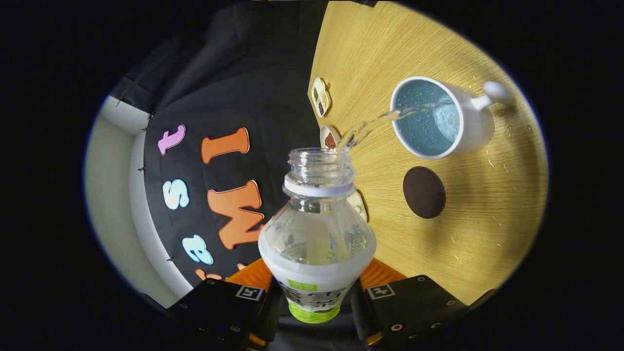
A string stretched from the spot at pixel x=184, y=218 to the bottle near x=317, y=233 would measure 998 millimetres.
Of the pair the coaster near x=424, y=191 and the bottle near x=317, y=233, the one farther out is the coaster.
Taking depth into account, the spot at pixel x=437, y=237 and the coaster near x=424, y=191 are 105 millimetres apart.
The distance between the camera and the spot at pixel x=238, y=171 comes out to 724 millimetres.
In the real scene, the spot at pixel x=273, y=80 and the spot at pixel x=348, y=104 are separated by 707 millimetres, point to point.
